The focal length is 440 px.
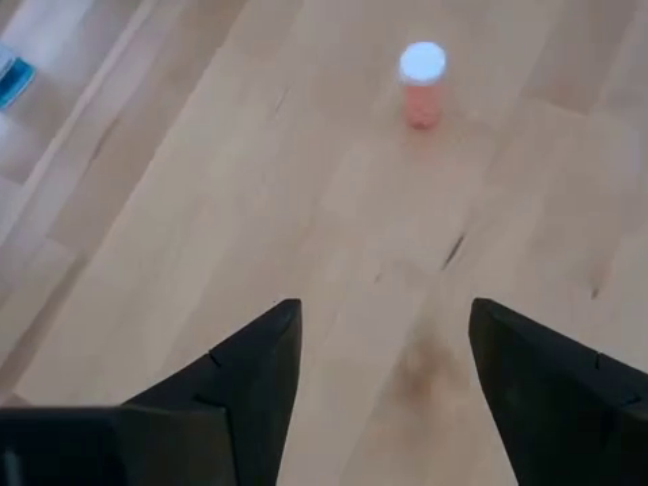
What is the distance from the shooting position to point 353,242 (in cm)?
30.0

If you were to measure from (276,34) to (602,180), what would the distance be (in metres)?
0.267

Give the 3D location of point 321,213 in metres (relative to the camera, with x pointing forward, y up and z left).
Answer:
(0.309, 0.020, 0.001)

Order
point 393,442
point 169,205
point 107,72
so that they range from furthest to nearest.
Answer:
point 107,72 > point 169,205 > point 393,442

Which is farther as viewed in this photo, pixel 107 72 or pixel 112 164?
pixel 107 72

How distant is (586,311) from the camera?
25.9 cm

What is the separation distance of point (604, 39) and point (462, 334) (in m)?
0.232

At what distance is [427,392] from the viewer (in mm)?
266

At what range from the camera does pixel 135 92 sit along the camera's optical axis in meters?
0.369

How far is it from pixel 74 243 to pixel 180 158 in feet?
0.343

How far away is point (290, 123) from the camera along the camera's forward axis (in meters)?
0.332

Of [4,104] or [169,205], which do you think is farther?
[4,104]

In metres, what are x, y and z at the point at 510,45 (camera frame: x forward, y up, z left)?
(0.312, 0.145, -0.137)

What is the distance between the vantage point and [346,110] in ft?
1.070

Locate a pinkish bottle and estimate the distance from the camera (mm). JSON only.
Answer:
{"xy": [421, 83], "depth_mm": 254}

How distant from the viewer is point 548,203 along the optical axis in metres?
0.280

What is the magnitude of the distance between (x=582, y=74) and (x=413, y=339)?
21.9 centimetres

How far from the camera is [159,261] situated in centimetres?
32.6
